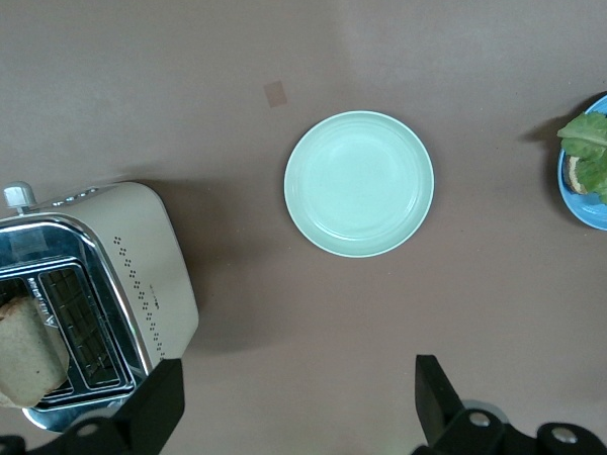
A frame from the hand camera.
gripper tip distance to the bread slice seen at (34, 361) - 0.380 meters
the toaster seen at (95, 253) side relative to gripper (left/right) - Left
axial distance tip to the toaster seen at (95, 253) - 0.214 meters
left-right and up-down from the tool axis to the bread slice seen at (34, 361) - 0.289 meters left, 0.106 meters down
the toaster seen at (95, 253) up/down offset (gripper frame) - 0.008 meters up
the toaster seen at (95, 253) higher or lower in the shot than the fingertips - Higher
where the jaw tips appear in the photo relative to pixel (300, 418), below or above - Above
